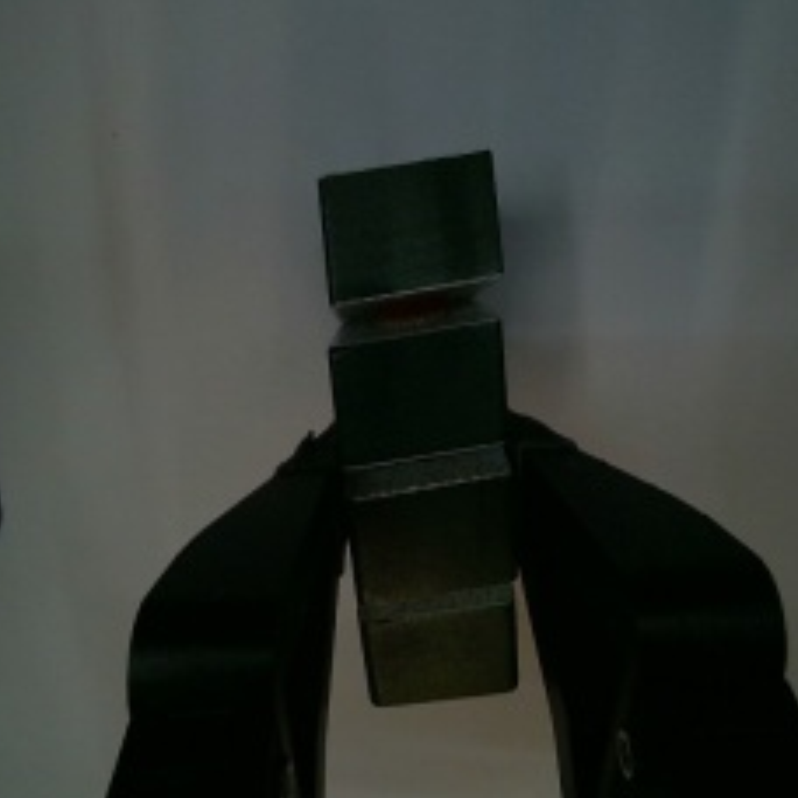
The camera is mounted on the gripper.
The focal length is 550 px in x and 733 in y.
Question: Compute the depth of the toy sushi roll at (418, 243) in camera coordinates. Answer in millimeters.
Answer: 107 millimeters

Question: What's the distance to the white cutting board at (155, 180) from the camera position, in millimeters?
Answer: 176 millimeters

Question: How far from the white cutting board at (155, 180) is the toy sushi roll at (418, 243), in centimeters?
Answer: 11 centimeters

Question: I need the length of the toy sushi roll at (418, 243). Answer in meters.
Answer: 0.03 meters

